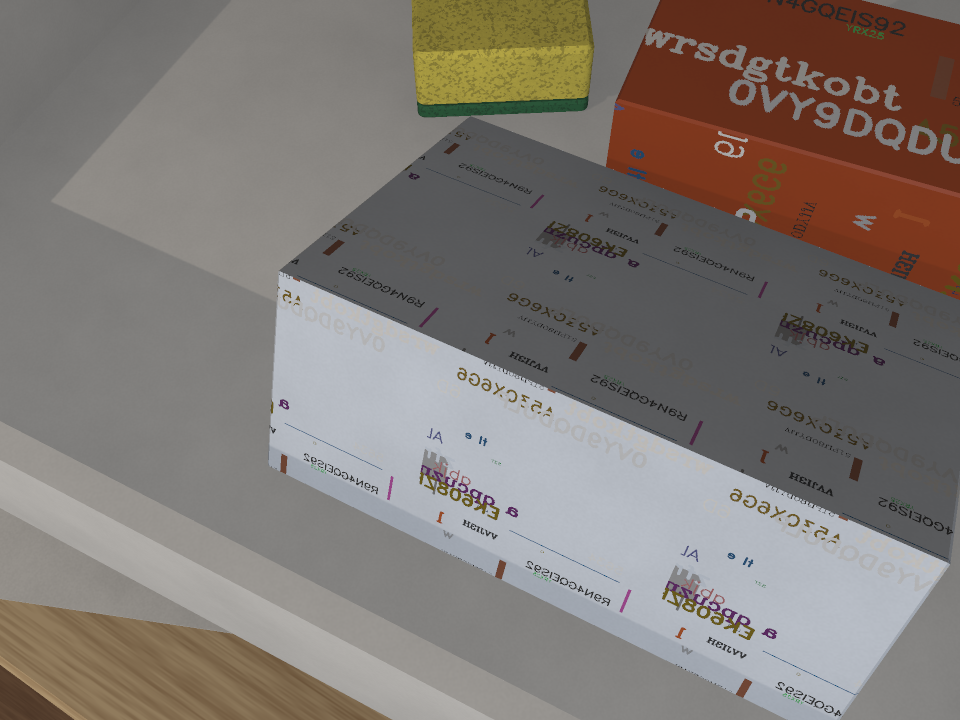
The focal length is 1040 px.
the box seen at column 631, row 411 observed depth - 224 mm
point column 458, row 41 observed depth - 373 mm
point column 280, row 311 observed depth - 248 mm
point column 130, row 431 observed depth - 333 mm
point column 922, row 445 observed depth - 232 mm
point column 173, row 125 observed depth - 397 mm
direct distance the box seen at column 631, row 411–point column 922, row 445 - 67 mm
